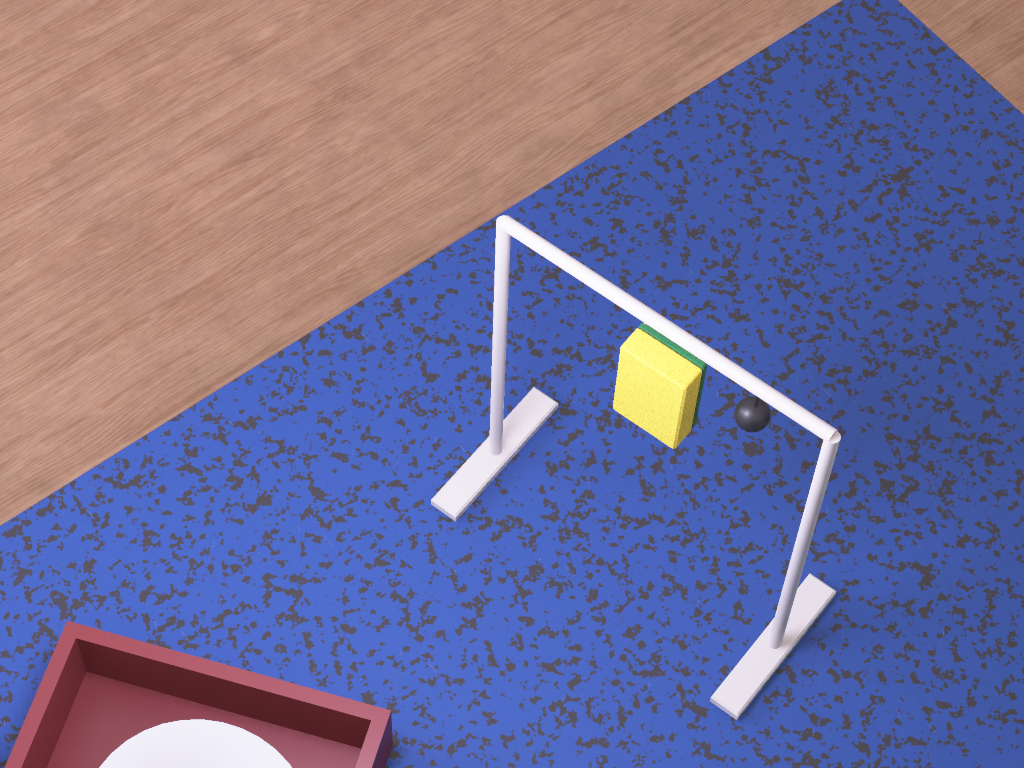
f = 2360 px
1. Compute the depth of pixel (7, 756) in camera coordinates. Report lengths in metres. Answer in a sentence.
The distance between the lens and pixel (7, 756) is 2.10 m.
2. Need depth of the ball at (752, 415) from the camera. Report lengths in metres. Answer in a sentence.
The scene depth at the ball at (752, 415) is 1.88 m.
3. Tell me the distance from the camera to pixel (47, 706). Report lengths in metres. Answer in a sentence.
Pixel (47, 706) sits 2.05 m from the camera.
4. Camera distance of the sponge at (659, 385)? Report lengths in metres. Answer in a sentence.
The depth of the sponge at (659, 385) is 1.89 m.
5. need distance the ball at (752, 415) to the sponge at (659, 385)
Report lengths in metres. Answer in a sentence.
The real-world distance between the ball at (752, 415) and the sponge at (659, 385) is approximately 0.08 m.
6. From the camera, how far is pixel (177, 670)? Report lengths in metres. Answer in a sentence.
The scene depth at pixel (177, 670) is 2.07 m.
